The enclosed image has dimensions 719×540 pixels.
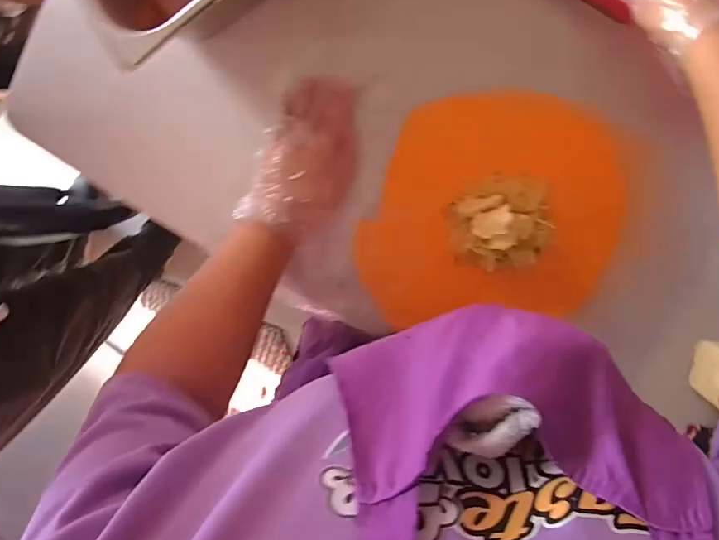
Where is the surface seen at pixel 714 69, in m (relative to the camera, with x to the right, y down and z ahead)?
(0.252, -0.139, 0.275)

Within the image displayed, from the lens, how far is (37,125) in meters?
0.503

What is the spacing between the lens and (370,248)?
0.501 meters

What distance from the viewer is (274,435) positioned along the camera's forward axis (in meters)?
0.239

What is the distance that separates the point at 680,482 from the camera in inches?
7.29

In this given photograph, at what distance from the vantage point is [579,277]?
0.504m

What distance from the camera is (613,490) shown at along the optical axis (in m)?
0.186

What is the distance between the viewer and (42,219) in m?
0.835

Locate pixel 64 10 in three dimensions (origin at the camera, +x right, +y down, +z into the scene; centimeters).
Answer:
(-34.6, -29.1, 45.8)

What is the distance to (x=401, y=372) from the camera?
27.0 centimetres

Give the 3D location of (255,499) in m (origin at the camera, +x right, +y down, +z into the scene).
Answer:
(-0.046, 0.101, 0.204)

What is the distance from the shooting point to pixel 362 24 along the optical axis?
453mm
